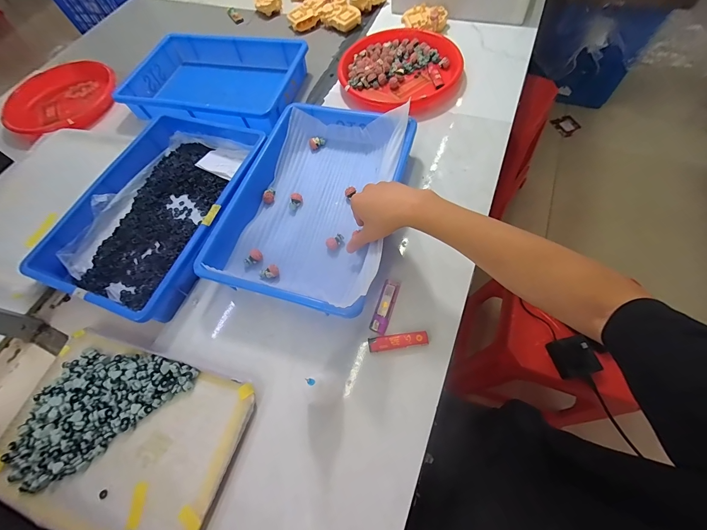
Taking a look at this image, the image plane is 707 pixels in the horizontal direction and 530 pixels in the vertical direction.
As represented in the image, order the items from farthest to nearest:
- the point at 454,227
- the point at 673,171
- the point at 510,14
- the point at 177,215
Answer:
1. the point at 673,171
2. the point at 510,14
3. the point at 177,215
4. the point at 454,227

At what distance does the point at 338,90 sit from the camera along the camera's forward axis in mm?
668

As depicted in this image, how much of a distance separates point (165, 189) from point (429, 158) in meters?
0.493

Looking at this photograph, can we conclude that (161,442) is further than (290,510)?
Yes

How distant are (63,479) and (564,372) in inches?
32.56

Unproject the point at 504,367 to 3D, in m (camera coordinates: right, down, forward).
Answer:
(0.375, 0.255, 0.752)

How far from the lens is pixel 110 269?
494mm

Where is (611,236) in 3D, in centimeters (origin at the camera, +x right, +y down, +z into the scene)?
(112.7, -12.4, 132.2)

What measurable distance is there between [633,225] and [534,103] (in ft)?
2.454

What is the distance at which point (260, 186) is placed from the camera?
52.0 cm

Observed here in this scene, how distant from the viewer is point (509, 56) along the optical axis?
66.1 centimetres

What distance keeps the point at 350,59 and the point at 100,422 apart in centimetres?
78.8

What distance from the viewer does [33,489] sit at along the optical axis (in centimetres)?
35.8

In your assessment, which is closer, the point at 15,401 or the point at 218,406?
the point at 218,406

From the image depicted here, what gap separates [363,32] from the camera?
2.517 ft

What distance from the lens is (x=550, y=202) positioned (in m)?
1.386

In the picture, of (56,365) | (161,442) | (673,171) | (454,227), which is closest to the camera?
(454,227)

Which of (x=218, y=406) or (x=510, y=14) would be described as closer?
(x=218, y=406)

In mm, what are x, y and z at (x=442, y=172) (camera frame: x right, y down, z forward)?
(157, -163, 535)

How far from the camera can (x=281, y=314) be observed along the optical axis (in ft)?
1.458

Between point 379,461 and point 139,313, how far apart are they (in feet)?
1.175

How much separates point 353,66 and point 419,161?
302 mm

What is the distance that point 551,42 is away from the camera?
1335 mm
